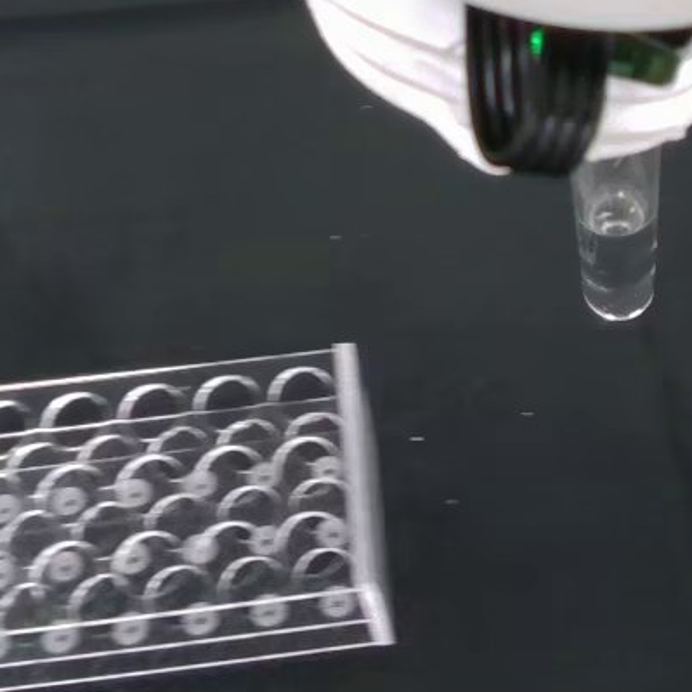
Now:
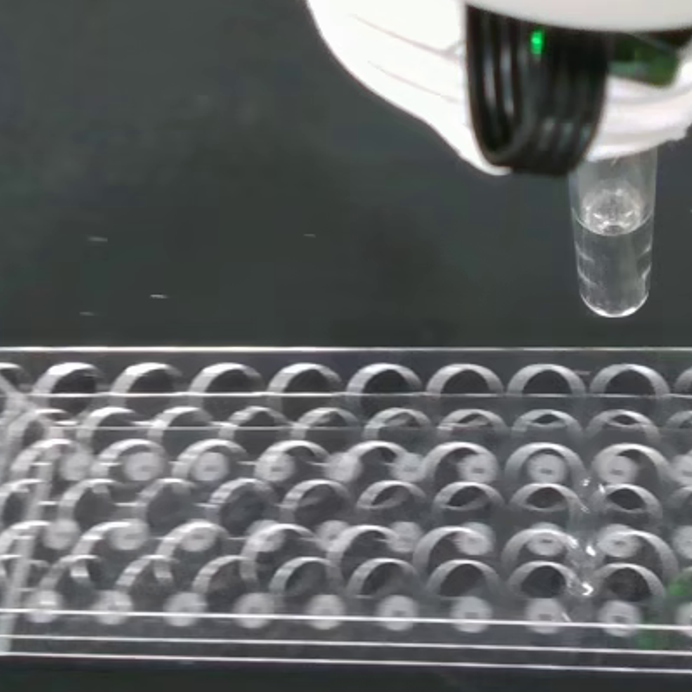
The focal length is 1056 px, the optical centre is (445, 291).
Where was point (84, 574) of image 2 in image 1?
out of view
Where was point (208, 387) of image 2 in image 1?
out of view
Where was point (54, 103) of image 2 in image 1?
out of view
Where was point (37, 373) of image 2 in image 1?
out of view
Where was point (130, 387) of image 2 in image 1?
out of view
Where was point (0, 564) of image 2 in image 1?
out of view
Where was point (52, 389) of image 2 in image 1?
out of view
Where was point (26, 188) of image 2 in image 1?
out of view
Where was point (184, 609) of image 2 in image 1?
out of view
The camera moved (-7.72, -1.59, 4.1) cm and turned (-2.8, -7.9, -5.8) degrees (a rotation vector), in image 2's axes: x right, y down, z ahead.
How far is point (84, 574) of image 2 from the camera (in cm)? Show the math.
Match in image 1: out of view, so can't triangulate
Depth: about 35.3 cm
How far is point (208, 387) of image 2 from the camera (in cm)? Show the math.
Match in image 1: out of view, so can't triangulate
Depth: about 38.1 cm
